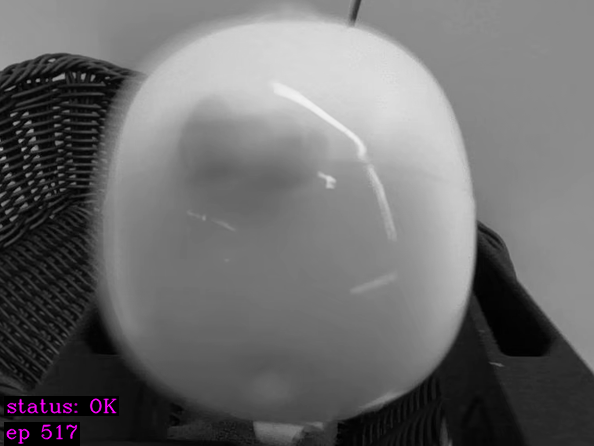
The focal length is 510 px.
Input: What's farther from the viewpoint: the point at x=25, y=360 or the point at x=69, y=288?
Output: The point at x=69, y=288
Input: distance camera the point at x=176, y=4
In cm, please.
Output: About 29.8 centimeters
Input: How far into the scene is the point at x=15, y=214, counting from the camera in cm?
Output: About 31.1 centimeters
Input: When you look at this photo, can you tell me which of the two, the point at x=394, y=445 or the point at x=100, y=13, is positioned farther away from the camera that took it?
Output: The point at x=100, y=13
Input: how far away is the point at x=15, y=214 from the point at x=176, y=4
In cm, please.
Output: About 16.5 centimeters
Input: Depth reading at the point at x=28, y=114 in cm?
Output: About 30.3 centimeters
